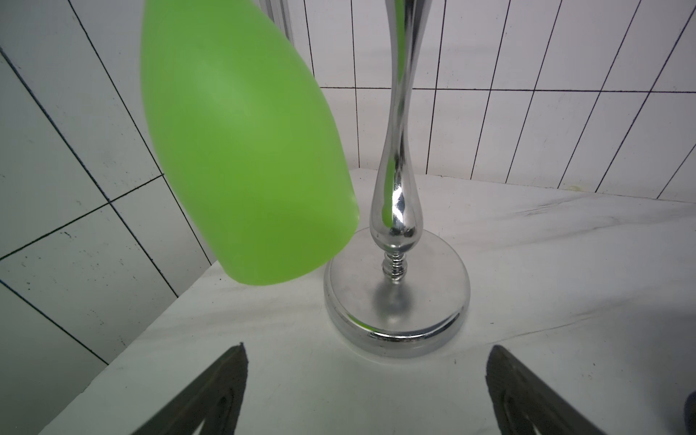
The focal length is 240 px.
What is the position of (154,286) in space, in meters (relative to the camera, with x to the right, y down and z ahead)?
(-0.259, 0.082, 0.313)

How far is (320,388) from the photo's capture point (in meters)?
0.19

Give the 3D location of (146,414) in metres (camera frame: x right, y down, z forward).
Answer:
(-0.155, 0.136, 0.180)

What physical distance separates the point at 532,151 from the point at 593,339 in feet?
0.89

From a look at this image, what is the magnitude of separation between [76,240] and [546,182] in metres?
0.61

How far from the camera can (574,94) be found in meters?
0.33

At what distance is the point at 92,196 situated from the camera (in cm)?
24.5

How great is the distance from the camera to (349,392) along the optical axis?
0.18m

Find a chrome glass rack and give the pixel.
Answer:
[395, 294]

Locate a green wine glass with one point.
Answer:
[245, 150]

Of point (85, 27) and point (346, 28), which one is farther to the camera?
point (346, 28)

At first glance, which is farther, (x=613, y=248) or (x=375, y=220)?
(x=613, y=248)

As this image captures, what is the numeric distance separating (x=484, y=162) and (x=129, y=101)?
486 millimetres

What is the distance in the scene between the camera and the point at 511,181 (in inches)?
16.16

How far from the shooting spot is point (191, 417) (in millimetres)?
67

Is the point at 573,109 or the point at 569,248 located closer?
the point at 569,248

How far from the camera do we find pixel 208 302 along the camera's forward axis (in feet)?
0.83

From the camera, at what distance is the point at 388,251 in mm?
209

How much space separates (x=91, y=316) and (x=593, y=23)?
25.42 inches
